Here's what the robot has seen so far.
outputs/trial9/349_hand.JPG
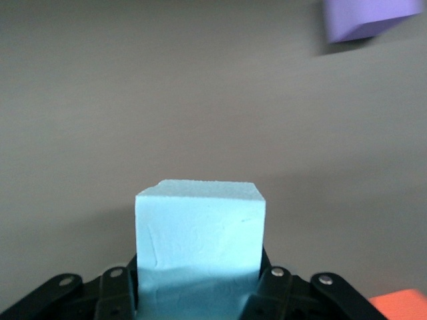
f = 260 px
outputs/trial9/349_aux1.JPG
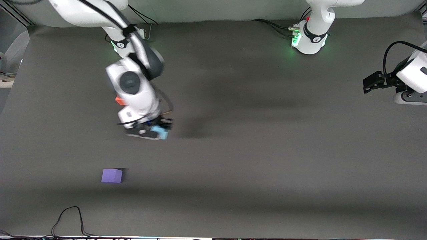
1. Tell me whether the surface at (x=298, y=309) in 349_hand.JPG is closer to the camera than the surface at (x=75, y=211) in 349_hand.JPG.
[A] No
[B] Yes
B
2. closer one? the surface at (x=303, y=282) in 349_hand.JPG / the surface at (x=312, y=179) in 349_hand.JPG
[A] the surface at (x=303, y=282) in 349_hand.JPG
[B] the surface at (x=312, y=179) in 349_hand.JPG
A
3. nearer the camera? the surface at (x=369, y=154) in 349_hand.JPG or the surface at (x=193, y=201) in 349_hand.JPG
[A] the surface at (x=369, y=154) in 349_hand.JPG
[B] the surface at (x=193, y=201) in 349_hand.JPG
B
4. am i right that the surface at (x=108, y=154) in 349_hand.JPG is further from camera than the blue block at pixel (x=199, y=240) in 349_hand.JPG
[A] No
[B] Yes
B
